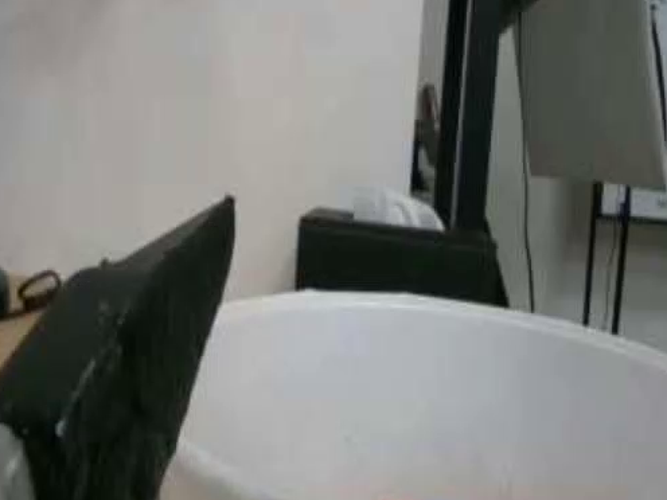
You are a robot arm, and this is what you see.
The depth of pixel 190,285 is 12 cm.
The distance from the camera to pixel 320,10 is 76 cm.
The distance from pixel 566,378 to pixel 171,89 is 59 cm.
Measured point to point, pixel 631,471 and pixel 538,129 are 179 cm apart.
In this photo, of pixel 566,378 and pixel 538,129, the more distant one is pixel 538,129.
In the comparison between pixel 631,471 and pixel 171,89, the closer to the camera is pixel 631,471.
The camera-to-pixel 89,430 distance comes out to 9 cm.
